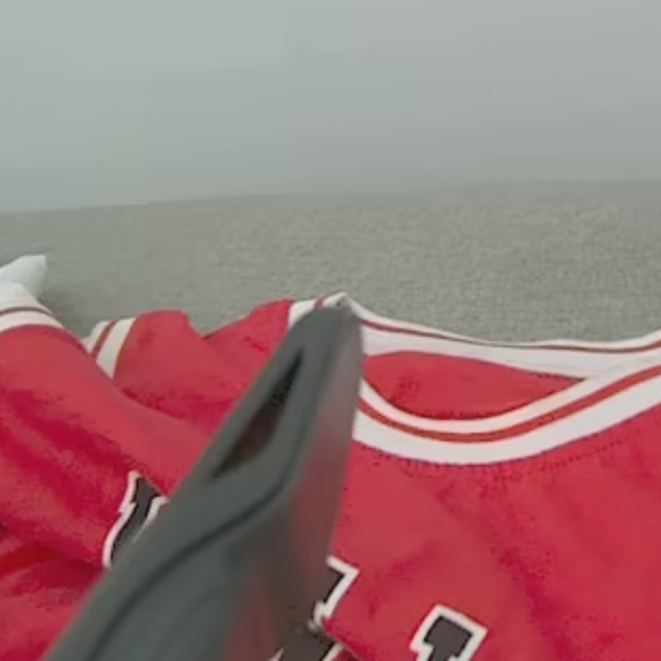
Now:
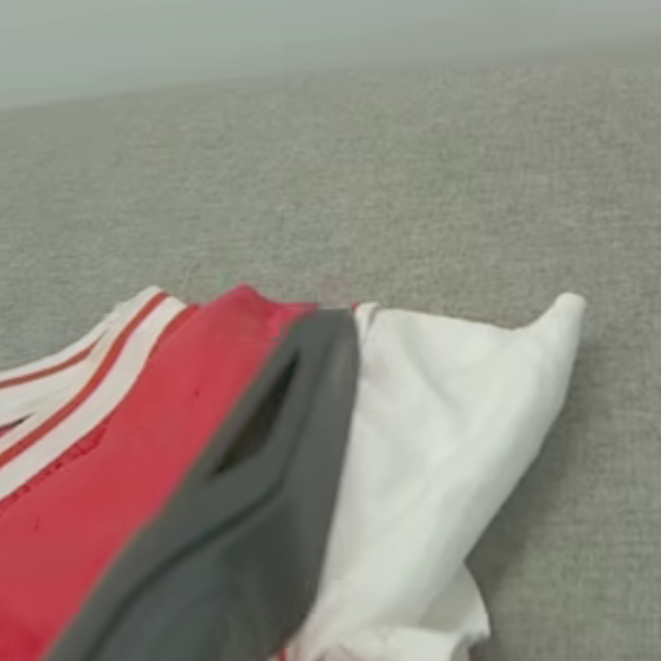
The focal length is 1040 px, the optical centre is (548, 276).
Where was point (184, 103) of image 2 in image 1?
[281, 212]
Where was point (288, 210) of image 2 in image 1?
[382, 316]
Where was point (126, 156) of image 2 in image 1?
[230, 257]
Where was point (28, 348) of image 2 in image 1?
hidden
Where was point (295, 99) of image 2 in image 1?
[385, 215]
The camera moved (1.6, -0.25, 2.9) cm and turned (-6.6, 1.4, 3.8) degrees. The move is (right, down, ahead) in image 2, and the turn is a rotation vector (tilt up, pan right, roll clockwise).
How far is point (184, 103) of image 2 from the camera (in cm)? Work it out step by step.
In image 1: (281, 212)
Lens distortion: small
Corrected for the turn = (281, 212) rotated by (6.6, -1.4, -3.8) degrees = (242, 109)
Shift in x = 242 - 184 = 58 px
Pixels from centre = 242 - 548 = -306 px
Depth = (focal length · move right - pixels from centre · move ahead) / shift = (1040 · 1.6 - (-306) · 2.9) / 58 = (1664 - (-887.4)) / 58 = 2551.4 / 58 = 44.0 cm
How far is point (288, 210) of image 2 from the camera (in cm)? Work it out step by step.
In image 1: (382, 316)
Lens distortion: small
Corrected for the turn = (382, 316) rotated by (6.6, -1.4, -3.8) degrees = (355, 208)
Shift in x = 355 - 288 = 67 px
Pixels from centre = 355 - 548 = -193 px
Depth = (focal length · move right - pixels from centre · move ahead) / shift = (1040 · 1.6 - (-193) · 2.9) / 67 = (1664 - (-559.7)) / 67 = 2223.7 / 67 = 33.2 cm
